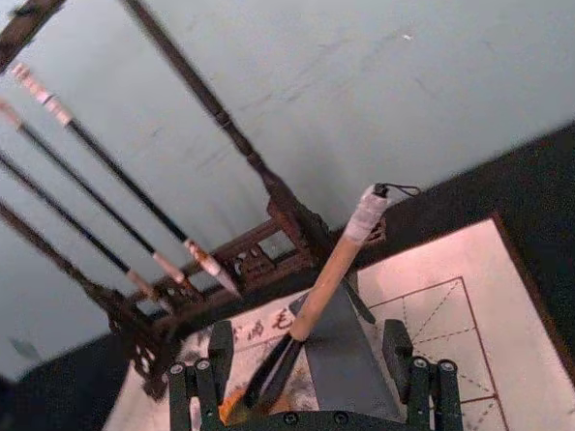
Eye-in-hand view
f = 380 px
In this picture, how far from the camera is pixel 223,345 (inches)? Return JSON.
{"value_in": 5.9}
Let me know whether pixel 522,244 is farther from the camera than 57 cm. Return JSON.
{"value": false}
